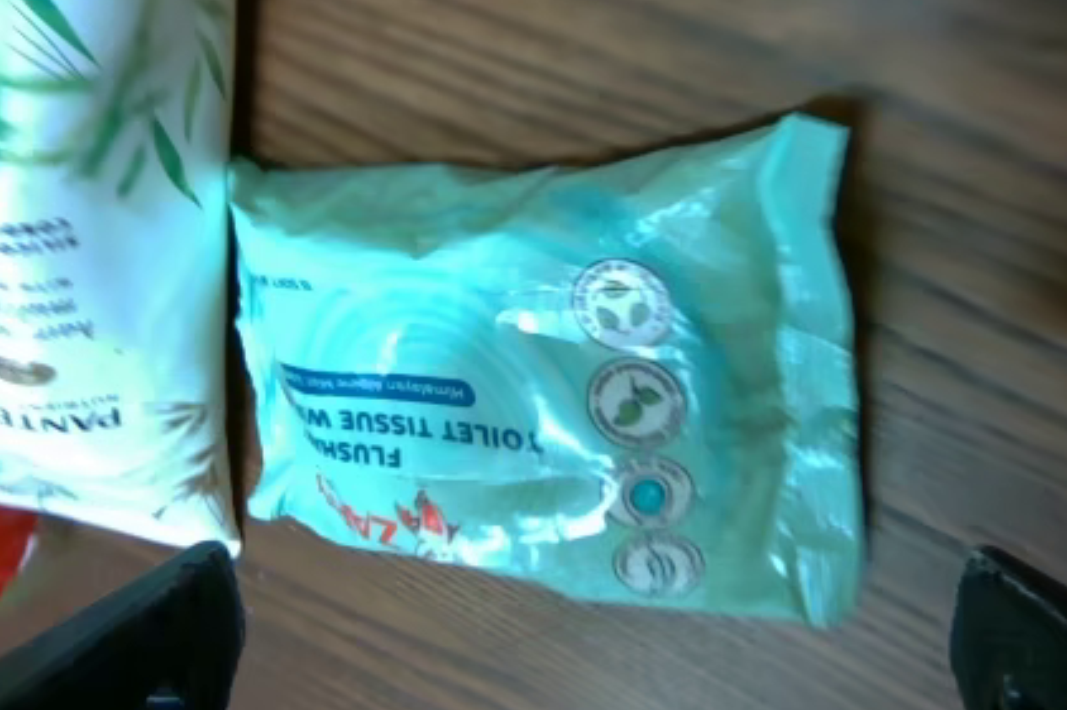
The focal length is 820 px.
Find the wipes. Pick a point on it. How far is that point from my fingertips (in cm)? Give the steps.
Where the fingertips would meet: pixel (590, 590), depth ≈ 9.5 cm
Wipes: pixel (547, 433), depth ≈ 12.6 cm
Ahead = object depth - fingertip depth = 12.6 - 9.5 = 3.1 cm
Right of the fingertips ≈ -0.7 cm
Down from the fingertips ≈ -1.3 cm
Total distance = sqrt(ahead^2 + right^2 + down^2) = sqrt(3.1^2 + (-0.7)^2 + (-1.3)^2) = 3.4 cm
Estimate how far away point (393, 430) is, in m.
0.140
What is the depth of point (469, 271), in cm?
12.2
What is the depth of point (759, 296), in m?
0.112
